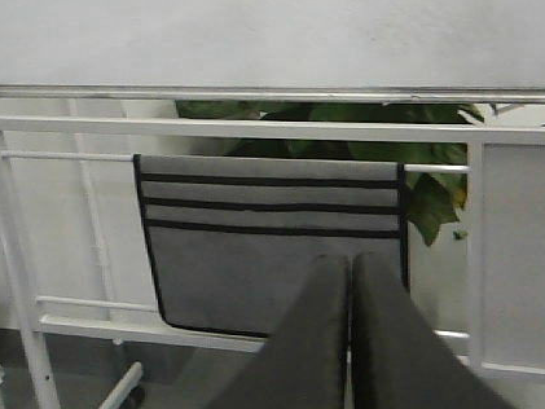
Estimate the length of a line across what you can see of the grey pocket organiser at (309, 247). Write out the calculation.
Actual size ≈ 40.4 cm
Edges: (147, 245), (404, 249)
Apparent size = √((404 - 147)² + (249 - 245)²) = 257 px
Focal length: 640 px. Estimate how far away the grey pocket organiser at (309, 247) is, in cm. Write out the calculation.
Distance from the camera = focal length · actual size / apparent size = 640 · 40.4 / 257 = 100.6 cm
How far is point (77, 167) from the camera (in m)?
1.325
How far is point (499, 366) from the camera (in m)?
0.911
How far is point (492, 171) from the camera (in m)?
0.827
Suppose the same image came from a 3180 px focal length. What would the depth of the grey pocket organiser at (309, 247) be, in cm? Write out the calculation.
Distance from the camera = focal length · actual size / apparent size = 3180 · 40.4 / 257 = 499.9 cm
